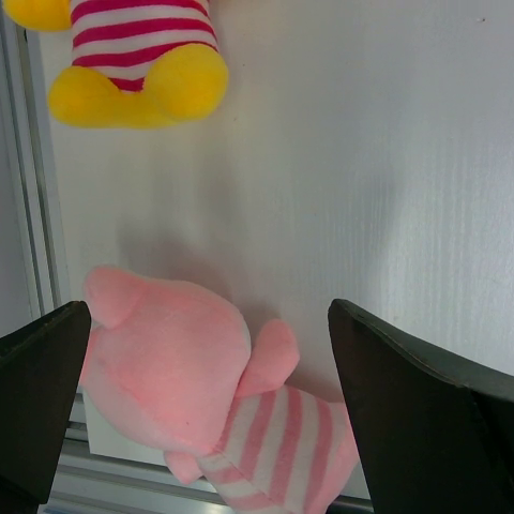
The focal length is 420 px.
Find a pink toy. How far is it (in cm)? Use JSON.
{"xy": [174, 375], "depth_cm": 21.9}
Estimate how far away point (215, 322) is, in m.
0.229
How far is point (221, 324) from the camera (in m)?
0.230
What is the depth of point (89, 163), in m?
0.295
